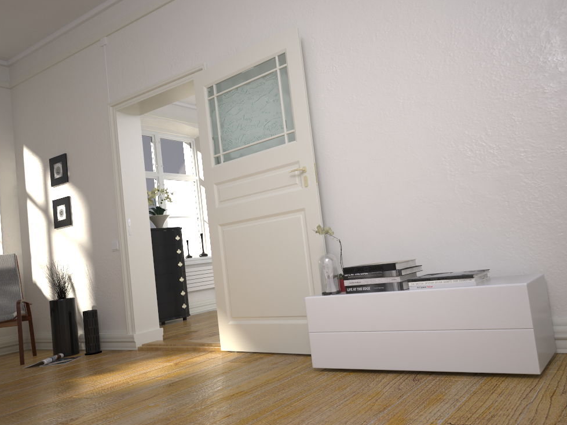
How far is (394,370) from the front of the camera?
2.60 meters

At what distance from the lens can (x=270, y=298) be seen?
3.59 metres

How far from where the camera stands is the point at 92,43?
16.4 ft

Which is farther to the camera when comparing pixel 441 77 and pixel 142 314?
pixel 142 314

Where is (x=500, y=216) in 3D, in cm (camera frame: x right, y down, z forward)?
(120, 2, 279)

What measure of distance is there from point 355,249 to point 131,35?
9.61 ft

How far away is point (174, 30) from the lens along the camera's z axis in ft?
14.3

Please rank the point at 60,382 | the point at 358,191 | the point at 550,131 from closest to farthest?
the point at 550,131 < the point at 358,191 < the point at 60,382

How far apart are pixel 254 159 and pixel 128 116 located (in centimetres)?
185

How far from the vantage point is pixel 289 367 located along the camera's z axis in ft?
10.2

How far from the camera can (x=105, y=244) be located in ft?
16.1

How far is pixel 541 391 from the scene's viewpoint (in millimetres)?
2039

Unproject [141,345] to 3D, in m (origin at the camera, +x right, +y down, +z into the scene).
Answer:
(-1.27, 1.19, 4.65)

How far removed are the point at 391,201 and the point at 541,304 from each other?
108 cm

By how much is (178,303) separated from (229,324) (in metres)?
2.88

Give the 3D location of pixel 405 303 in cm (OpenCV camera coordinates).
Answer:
(62, 46, 256)

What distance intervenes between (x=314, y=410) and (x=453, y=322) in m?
0.78

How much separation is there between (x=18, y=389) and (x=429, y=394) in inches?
108

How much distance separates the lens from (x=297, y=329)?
3.42m

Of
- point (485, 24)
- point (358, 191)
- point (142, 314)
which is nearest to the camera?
point (485, 24)

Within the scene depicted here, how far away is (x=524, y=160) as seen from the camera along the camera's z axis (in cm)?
271

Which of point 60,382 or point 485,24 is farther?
point 60,382

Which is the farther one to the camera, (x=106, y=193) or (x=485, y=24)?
(x=106, y=193)
